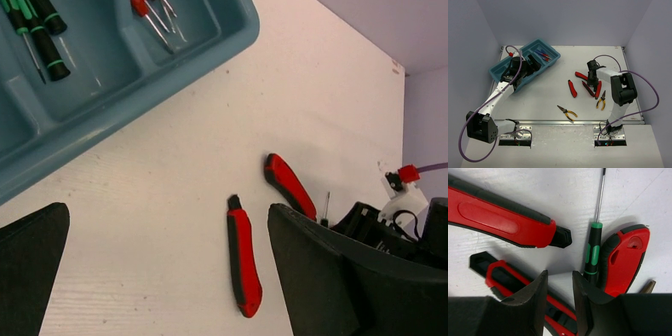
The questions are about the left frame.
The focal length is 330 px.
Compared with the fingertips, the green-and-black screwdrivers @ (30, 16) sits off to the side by 5.2 in to the left.
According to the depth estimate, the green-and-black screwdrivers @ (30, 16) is 11.9 in from the camera.
